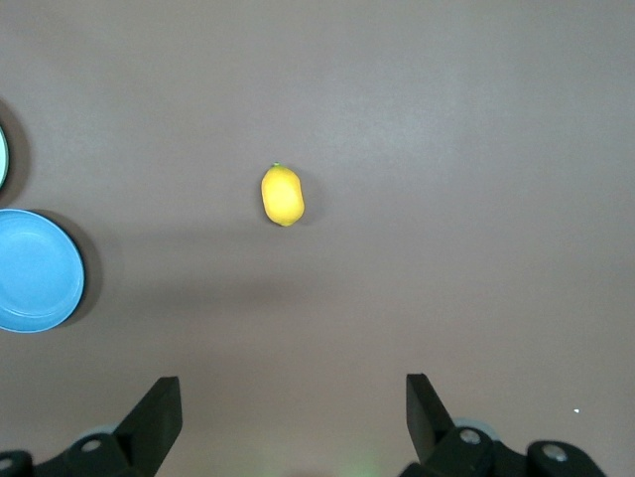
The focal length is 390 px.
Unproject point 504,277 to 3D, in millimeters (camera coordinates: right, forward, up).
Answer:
(299, 620, -61)

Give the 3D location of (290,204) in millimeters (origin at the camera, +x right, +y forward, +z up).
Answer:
(-42, 544, 51)

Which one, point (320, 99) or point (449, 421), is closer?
point (449, 421)

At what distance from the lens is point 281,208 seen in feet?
1.792

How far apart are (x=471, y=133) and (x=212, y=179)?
1.320ft

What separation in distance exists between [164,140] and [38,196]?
0.730ft

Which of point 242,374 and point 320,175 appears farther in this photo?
point 242,374

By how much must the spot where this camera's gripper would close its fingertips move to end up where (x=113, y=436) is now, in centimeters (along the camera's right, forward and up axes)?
(-4.9, -5.3, 0.3)

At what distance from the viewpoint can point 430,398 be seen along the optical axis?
0.414ft

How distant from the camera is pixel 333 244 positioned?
0.612 m

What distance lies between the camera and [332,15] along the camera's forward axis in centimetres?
55.2

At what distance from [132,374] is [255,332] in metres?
0.227

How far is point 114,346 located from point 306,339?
0.324 meters

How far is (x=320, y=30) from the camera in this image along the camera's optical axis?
55.6 centimetres

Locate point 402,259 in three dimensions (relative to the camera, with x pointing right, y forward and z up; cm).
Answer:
(13.2, 61.6, -3.2)

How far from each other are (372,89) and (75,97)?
17.59 inches

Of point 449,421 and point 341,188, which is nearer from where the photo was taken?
point 449,421

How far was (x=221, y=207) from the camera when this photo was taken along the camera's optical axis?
0.602 meters

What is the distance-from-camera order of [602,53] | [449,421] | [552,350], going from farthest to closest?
[552,350], [602,53], [449,421]

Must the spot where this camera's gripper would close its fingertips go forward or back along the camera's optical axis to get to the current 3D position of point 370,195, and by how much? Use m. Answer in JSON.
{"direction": "forward", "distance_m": 0.434}

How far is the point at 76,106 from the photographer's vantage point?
1.890 feet

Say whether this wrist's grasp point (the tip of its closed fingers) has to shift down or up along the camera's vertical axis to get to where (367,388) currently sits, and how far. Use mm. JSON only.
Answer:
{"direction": "down", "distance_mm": 193}

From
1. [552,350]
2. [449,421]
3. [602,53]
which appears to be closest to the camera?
[449,421]

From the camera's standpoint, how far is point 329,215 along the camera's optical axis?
0.604m

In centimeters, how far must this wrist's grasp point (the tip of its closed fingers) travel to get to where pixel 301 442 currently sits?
59.0

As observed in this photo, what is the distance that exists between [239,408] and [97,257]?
34.6cm

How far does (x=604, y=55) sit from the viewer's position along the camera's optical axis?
1.836 ft
